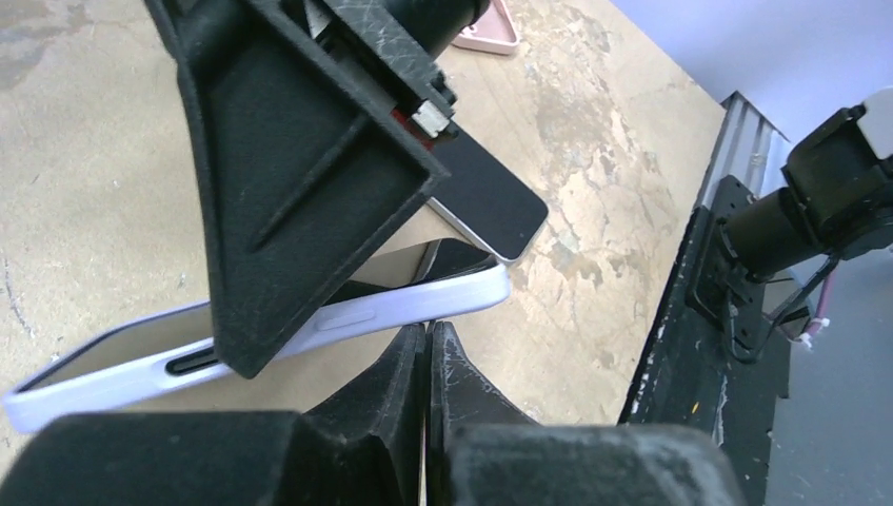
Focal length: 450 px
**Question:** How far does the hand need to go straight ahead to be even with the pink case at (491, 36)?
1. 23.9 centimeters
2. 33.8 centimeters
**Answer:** 2

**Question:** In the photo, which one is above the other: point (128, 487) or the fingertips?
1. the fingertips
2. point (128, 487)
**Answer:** 1

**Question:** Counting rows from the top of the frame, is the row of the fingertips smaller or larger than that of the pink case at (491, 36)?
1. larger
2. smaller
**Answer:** 1

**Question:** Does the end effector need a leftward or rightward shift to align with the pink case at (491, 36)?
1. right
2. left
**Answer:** 1

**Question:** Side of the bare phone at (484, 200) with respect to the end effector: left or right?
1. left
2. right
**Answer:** 2

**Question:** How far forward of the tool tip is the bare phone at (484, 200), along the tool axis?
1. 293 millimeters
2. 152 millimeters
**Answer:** 2

